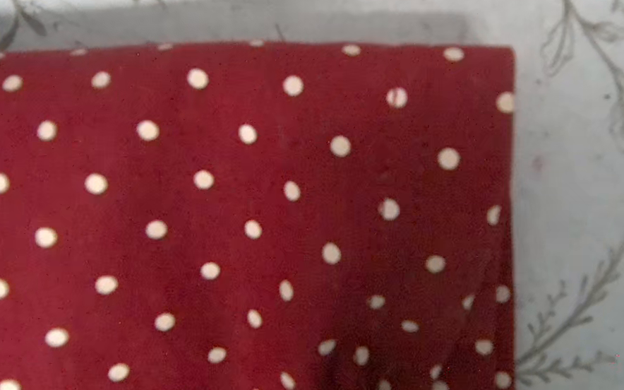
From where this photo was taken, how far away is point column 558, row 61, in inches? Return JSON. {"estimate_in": 3.6}
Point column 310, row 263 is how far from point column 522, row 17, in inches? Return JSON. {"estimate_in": 2.5}
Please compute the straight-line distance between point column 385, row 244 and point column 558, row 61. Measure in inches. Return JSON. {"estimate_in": 2.0}
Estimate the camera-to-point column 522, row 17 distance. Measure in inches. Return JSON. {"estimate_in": 3.7}
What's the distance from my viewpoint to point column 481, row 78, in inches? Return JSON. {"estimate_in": 3.4}
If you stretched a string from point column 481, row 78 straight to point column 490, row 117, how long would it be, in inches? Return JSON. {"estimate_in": 0.3}
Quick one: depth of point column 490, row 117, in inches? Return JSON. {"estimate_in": 3.5}
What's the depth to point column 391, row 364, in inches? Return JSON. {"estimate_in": 3.9}
